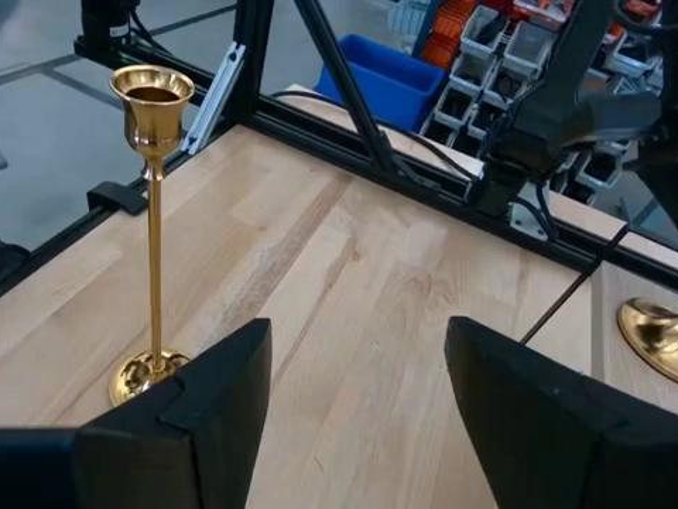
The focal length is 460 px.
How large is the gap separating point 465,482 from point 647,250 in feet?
1.702

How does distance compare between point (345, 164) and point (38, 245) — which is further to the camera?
point (345, 164)

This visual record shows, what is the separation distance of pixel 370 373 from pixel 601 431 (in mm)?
362

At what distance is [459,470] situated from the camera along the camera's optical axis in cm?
36.7

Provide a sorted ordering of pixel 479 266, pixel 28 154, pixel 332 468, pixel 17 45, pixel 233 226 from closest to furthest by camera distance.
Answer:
pixel 332 468 → pixel 233 226 → pixel 479 266 → pixel 28 154 → pixel 17 45

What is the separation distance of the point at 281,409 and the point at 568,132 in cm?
27.9

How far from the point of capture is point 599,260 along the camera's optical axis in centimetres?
36.4

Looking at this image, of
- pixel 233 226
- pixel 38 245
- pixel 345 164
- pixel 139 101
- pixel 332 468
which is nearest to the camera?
pixel 139 101

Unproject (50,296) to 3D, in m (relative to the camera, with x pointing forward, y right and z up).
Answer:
(0.377, -0.251, -0.036)

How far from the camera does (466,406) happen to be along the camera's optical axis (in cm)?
9.6

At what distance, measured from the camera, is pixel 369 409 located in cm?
38.5

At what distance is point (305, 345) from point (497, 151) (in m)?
0.336

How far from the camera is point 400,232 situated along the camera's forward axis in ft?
1.904

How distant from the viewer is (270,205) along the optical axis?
553 millimetres

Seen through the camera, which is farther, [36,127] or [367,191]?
[36,127]

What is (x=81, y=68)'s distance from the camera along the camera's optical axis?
2524 millimetres

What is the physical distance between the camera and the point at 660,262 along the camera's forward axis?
659 millimetres

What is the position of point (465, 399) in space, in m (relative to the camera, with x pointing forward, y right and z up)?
(0.096, 0.026, -0.030)

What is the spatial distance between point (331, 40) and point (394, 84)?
194.6cm

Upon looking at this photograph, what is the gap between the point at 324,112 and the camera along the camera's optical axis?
73.2 cm

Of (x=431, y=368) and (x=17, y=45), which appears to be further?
(x=17, y=45)

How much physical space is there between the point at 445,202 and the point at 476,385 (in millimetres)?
560

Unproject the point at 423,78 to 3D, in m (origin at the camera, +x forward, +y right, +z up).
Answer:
(2.526, 0.455, 0.962)
